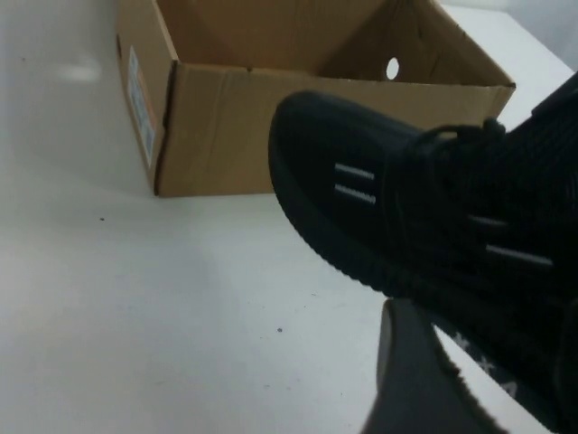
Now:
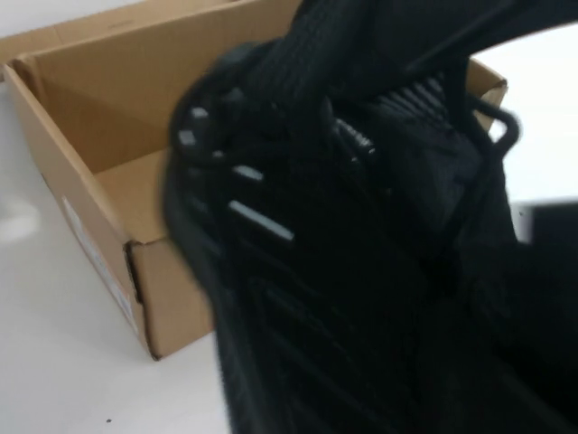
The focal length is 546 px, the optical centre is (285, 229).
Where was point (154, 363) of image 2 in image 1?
[154, 198]
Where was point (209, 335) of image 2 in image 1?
[205, 197]
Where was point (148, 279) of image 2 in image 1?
[179, 103]
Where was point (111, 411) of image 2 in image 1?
[107, 214]
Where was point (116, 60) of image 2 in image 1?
out of view
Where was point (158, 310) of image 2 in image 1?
[175, 140]
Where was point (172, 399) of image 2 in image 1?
[159, 225]
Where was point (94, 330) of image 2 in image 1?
[114, 159]
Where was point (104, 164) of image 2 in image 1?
hidden
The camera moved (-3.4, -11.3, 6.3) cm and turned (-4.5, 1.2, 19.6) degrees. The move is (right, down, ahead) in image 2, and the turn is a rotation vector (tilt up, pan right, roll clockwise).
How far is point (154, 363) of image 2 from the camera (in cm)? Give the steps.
Same point in image 1: (154, 198)
Lens distortion: small
With the camera's turn undone = (154, 198) rotated by (4.5, -1.2, -19.6) degrees = (131, 204)
Disparity in y = 204 - 363 = -159 px
Pixels from centre = 204 - 229 = -25 px
Depth = (focal length * move down - pixels from centre * move ahead) / disparity = (546 * (-11.3) - (-25) * 6.3) / (-159) = (-6169.8 - (-157.5)) / (-159) = -6012.3 / (-159) = 37.8 cm
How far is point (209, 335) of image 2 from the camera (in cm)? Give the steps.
Same point in image 1: (205, 197)
Lens distortion: small
With the camera's turn undone = (205, 197) rotated by (4.5, -1.2, -19.6) degrees = (180, 185)
Disparity in y = 185 - 335 = -150 px
Pixels from centre = 185 - 229 = -44 px
Depth = (focal length * move down - pixels from centre * move ahead) / disparity = (546 * (-11.3) - (-44) * 6.3) / (-150) = (-6169.8 - (-277.2)) / (-150) = -5892.6 / (-150) = 39.3 cm
